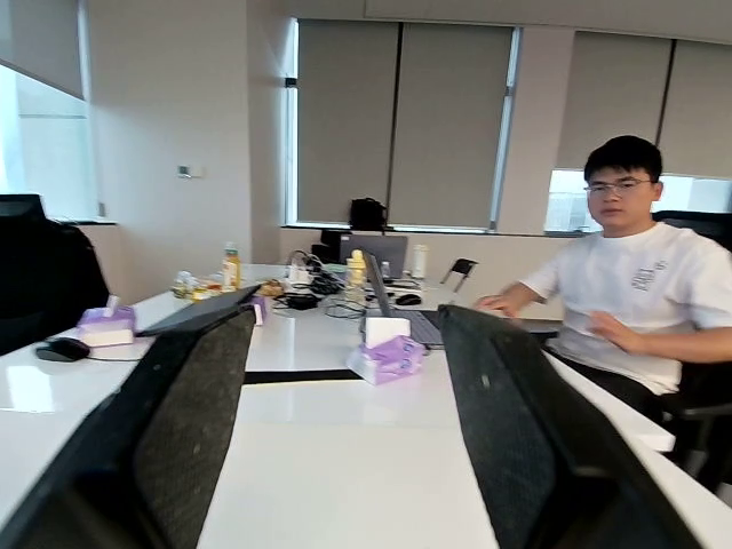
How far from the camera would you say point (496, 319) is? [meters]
Roughly 0.082 m.
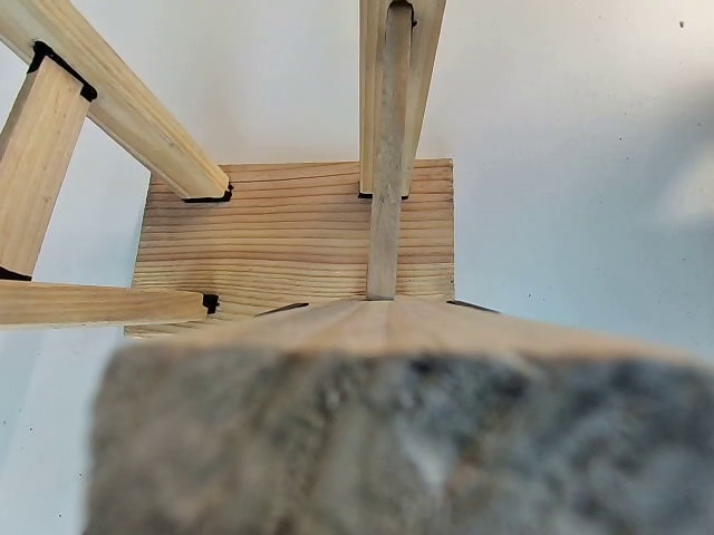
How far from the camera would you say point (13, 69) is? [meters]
Roughly 0.339 m.
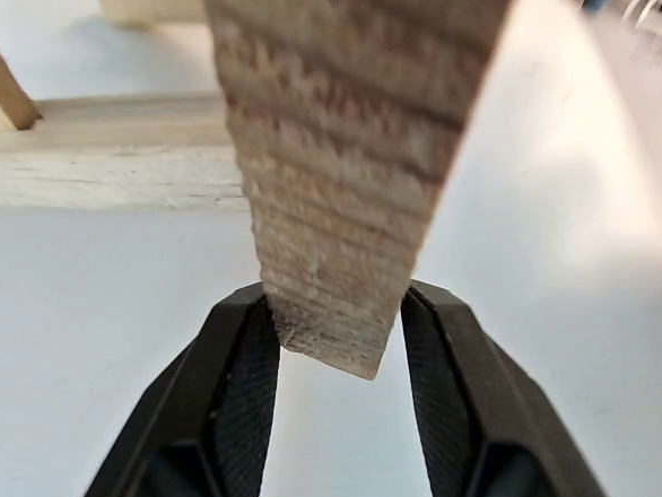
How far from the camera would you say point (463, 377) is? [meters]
Roughly 0.057 m.
